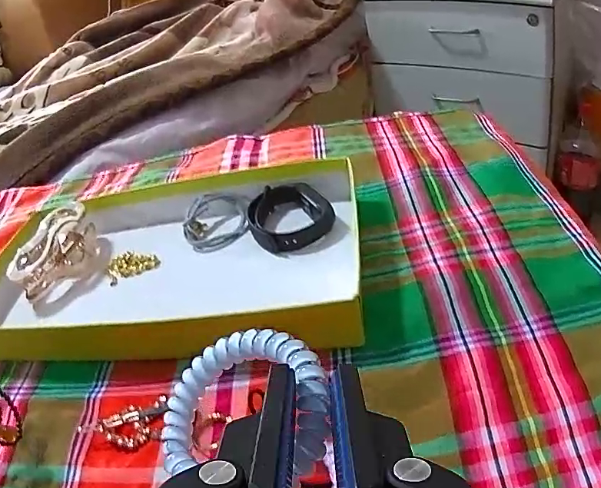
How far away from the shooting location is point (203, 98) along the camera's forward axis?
725mm

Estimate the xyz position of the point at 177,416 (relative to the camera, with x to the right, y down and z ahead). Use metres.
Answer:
(-0.037, 0.051, 0.132)

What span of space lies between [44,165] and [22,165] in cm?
3.8

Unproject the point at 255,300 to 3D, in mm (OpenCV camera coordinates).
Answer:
(-26, 33, 276)

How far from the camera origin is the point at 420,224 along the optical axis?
0.31 m

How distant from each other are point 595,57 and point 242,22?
0.85 metres

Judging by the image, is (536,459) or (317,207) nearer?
(536,459)

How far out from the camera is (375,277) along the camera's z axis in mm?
277

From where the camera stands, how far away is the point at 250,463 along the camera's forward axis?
0.08m

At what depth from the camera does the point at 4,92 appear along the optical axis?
4.487 ft

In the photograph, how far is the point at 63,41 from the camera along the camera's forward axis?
1771 millimetres

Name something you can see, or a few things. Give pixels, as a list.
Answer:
- pale-blue spiral hair tie (235, 360)

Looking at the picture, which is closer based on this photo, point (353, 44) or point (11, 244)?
point (11, 244)

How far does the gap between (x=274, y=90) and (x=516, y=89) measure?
452 mm

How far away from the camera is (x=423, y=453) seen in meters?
0.18

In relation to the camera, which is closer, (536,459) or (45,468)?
(536,459)

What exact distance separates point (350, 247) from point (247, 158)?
161mm

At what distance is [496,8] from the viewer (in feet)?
2.38
